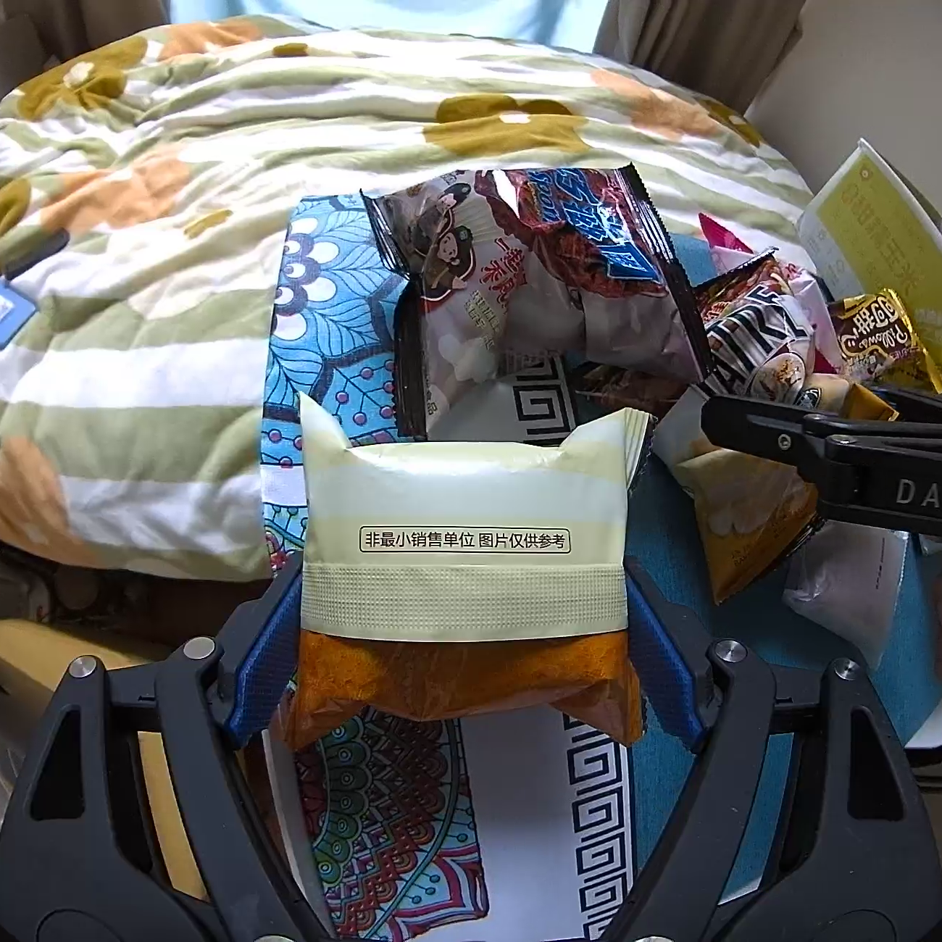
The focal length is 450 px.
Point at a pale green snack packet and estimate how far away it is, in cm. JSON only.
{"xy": [429, 541], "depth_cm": 8.4}
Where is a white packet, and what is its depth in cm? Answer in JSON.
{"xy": [819, 590], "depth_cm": 14.0}
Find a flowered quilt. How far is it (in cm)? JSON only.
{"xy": [103, 440], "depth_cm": 31.8}
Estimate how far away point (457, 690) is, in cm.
8.6
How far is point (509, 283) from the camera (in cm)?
12.4
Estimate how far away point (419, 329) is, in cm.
13.9
